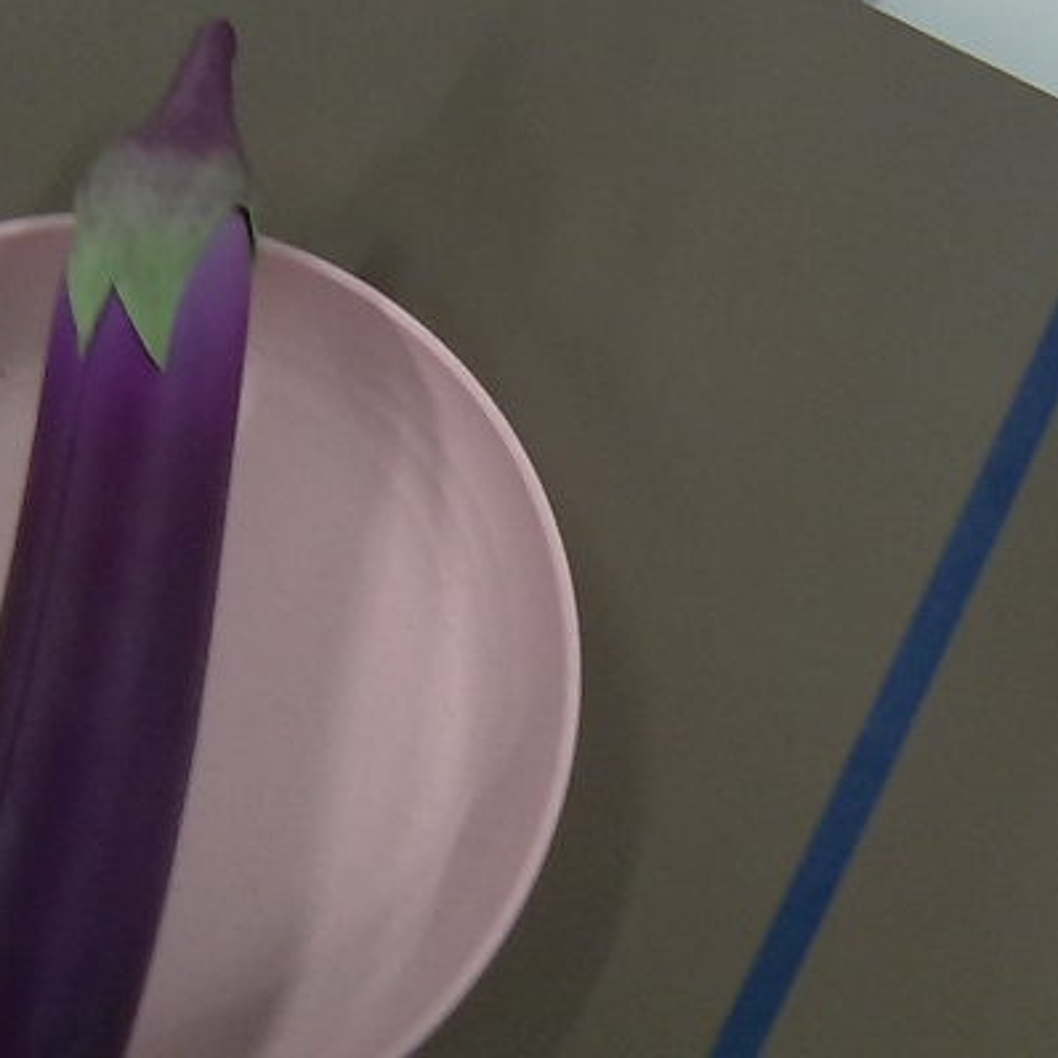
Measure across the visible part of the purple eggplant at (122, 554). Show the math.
Physical size ≈ 3.7 cm
Edge pixels: (18, 531), (217, 576)
Apparent size = sqrt((217 - 18)^2 + (576 - 531)^2) = 204 px
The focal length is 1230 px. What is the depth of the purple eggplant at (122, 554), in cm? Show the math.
Depth = focal length * physical size / apparent size = 1230 * 3.7 / 204 = 22.3 cm
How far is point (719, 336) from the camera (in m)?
0.295
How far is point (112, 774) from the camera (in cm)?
22.2
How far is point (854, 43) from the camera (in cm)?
30.9
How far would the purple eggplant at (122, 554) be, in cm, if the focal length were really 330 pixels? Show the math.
Depth = focal length * physical size / apparent size = 330 * 3.7 / 204 = 6.0 cm
